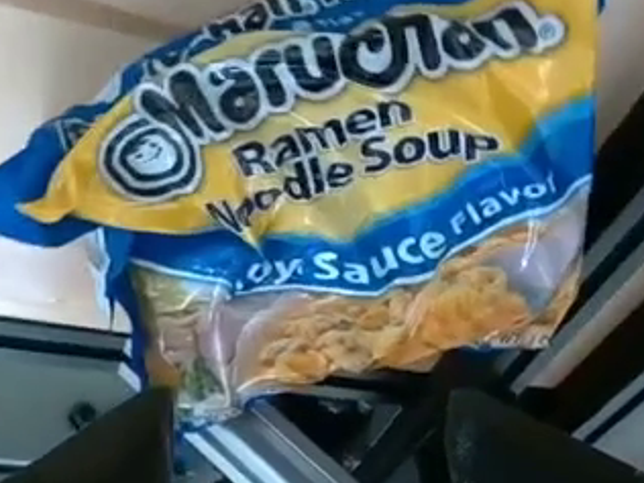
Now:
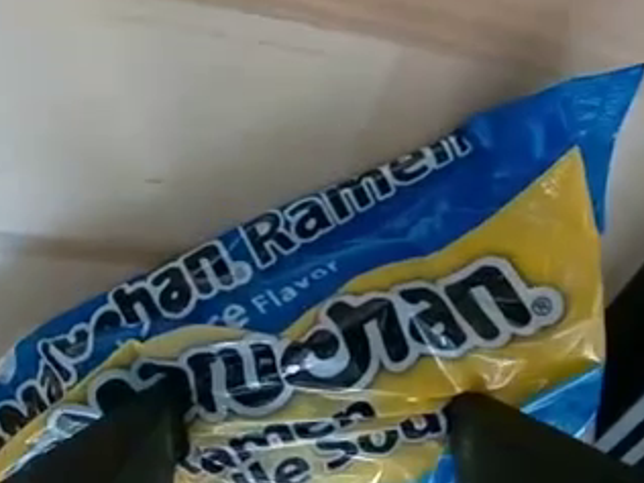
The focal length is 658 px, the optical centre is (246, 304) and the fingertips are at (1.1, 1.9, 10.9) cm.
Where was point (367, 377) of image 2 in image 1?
[405, 79]
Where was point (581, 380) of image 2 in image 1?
[574, 115]
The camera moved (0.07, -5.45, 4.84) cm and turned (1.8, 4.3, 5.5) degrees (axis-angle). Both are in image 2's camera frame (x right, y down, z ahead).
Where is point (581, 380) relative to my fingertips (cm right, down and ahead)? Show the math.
Match in image 1: (574, 115)
Lens distortion: small
Corrected for the turn = (574, 115) rotated by (-1.8, -4.3, -5.5) degrees = (494, 116)
Disparity in y = 116 - 380 = -264 px
Pixels from centre = 116 - 304 = -188 px
Depth = (focal length × move down - pixels from centre × move ahead) / disparity = (658 × (-5.45) - (-188) × 4.84) / (-264) = (-3586.1 - (-909.92)) / (-264) = -2676.18 / (-264) = 10.1 cm
Right of the camera = (x - centre x) × depth / focal length = (581 - 246) × 10.1 / 658 = 5.1 cm
Down from the camera = (y - centre y) × depth / focal length = (380 - 304) × 10.1 / 658 = 1.2 cm
From the fingertips = (right, down, depth) - fingertips = (5.1, 1.2, 10.1) - (1.1, 1.9, 10.9) = (4.0, -0.7, -0.8) cm
Would closing now pinch that exact spot? maybe
